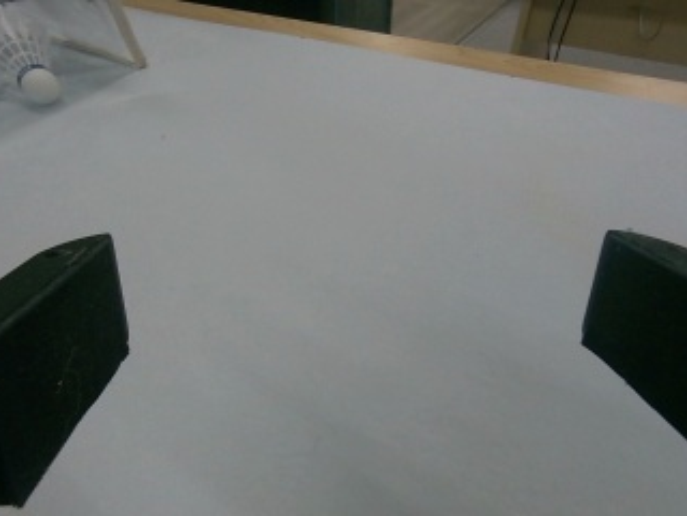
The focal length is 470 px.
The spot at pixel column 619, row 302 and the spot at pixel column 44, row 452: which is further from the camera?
the spot at pixel column 619, row 302
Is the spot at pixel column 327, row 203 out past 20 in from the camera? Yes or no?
no
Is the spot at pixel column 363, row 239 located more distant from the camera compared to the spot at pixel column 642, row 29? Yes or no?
no
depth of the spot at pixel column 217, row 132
12.7 in
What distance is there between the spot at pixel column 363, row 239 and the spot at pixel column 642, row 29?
53.6 in
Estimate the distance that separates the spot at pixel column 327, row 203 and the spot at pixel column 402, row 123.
4.0 in
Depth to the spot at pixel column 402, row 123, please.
12.8 in
